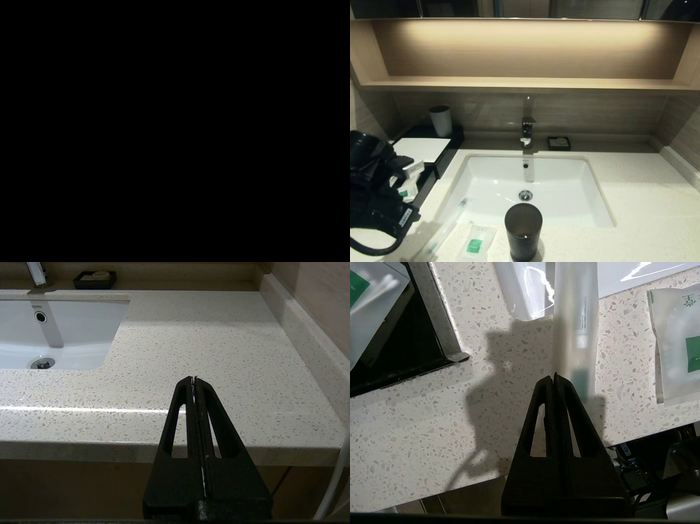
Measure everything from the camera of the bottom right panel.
**Question:** How far are the sachet at [697, 339] and the point at [646, 504] from each other in metres? Use a full sentence.
**Answer:** The 3D distance between the sachet at [697, 339] and the point at [646, 504] comes to 0.230 metres.

**Question:** Looking at this photo, what's the depth of the open box at [442, 331] in metres? Use a full sentence.
**Answer:** Relative to the camera, the open box at [442, 331] sits at a depth of 0.179 metres.

**Question:** From this vantage point, how far off is the toothbrush at [575, 323] in metres? Use a full sentence.
**Answer:** The estimated depth of the toothbrush at [575, 323] from the camera is 0.186 metres.

**Question:** Give the 3D distance separating the toothbrush at [575, 323] and the open box at [442, 331]. In metres, please. Use a full sentence.
**Answer:** The Euclidean distance from the toothbrush at [575, 323] to the open box at [442, 331] measures 0.102 metres.

**Question:** Looking at this photo, would you say the sachet at [697, 339] is nearer to the camera than the point at [646, 504]? Write 1 for yes and 0 for no.
**Answer:** 1

